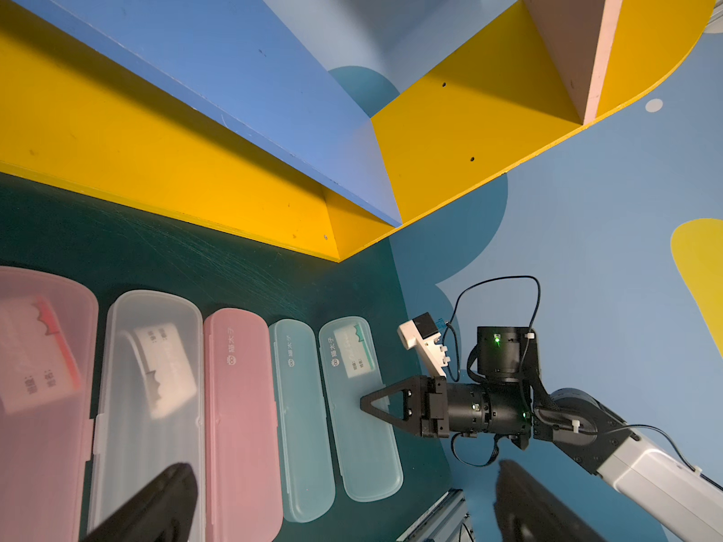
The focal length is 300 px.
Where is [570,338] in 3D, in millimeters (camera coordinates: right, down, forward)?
(433, 136, 649)

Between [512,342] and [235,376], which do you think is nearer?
[235,376]

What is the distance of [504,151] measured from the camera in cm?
44.3

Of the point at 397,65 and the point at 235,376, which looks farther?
the point at 397,65

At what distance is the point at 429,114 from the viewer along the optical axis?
0.505 m

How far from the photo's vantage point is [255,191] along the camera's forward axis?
43.2 cm

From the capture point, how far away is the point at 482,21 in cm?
55.4

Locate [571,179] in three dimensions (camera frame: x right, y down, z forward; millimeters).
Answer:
(454, -184, 702)

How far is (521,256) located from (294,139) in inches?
24.20

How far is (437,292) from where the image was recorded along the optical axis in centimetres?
81.8

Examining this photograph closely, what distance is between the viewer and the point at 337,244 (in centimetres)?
57.6

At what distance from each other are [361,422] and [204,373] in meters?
0.203

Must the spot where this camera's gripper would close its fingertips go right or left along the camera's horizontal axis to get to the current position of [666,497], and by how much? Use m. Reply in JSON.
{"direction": "right", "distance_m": 0.294}

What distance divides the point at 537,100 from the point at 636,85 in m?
0.096

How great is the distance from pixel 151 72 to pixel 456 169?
394 mm

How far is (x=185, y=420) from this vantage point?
0.246 m

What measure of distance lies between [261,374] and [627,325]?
26.79 inches

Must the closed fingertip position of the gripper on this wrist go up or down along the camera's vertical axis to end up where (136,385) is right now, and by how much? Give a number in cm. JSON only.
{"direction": "down", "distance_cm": 2.7}

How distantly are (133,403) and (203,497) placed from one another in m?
0.095

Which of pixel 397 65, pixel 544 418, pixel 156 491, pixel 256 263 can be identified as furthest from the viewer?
pixel 397 65

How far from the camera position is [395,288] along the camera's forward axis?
768 millimetres

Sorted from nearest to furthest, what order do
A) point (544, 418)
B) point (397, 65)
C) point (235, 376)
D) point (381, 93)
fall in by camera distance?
point (235, 376) → point (544, 418) → point (397, 65) → point (381, 93)

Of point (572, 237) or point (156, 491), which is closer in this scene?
point (156, 491)

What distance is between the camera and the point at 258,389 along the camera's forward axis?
316 millimetres

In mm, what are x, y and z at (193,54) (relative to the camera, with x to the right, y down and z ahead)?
(-121, -143, 221)

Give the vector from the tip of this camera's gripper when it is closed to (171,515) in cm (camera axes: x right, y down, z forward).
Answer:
(-4.6, 0.3, -1.7)

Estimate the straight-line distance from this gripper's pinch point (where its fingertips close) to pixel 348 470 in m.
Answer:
0.333
